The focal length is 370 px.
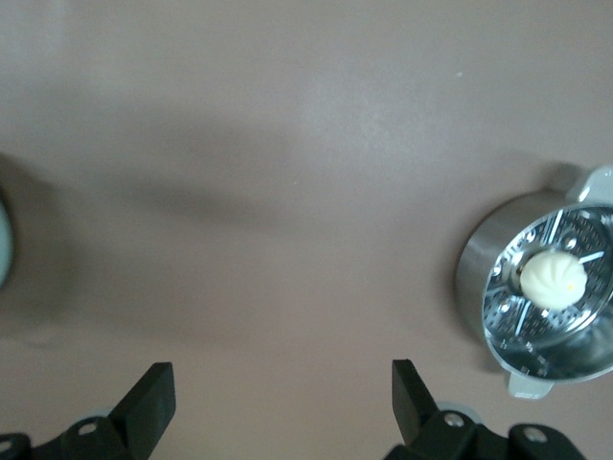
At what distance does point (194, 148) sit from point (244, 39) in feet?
0.453

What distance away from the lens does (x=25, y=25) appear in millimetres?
410

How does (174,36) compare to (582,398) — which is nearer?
(174,36)

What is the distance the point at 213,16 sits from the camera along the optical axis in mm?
414

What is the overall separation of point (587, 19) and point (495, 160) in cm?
18.3

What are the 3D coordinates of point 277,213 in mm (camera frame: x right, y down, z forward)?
(-41, -23, 478)

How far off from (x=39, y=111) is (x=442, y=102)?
1.578 ft

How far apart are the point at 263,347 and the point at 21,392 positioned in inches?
14.12

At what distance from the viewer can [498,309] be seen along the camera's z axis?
52.6 cm

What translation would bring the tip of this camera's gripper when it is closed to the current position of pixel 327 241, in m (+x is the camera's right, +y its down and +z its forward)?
(0.035, -0.047, 0.326)

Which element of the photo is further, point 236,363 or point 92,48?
point 236,363

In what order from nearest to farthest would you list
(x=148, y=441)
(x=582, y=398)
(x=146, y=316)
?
(x=148, y=441) → (x=146, y=316) → (x=582, y=398)

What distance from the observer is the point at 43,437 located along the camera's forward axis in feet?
1.812

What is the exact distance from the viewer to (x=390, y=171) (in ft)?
1.537

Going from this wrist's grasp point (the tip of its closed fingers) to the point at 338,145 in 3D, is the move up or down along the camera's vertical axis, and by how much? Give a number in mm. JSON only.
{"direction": "up", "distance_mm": 166}

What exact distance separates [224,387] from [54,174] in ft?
1.204

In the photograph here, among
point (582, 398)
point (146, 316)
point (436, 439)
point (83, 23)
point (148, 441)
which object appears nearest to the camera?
point (436, 439)

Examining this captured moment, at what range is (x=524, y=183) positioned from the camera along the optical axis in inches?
18.87

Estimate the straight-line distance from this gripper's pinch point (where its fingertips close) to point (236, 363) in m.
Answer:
0.405

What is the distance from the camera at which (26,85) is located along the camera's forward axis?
42.6 centimetres

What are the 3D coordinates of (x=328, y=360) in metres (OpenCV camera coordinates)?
(0.028, 0.188, 0.540)

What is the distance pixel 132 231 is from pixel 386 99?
36.0 cm

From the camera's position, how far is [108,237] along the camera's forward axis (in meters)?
0.478

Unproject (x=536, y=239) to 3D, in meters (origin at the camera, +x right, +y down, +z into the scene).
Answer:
(0.308, 0.010, 0.497)

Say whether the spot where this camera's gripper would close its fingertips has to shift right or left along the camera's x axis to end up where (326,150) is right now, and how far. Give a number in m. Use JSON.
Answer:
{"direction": "right", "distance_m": 0.032}

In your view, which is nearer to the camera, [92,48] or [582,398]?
[92,48]

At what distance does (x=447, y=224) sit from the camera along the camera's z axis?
49.1 cm
